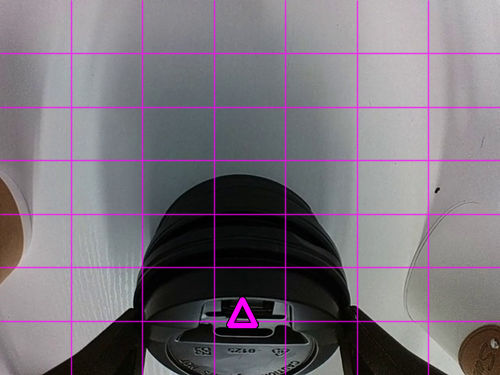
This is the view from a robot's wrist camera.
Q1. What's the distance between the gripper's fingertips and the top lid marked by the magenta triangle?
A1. 23 mm

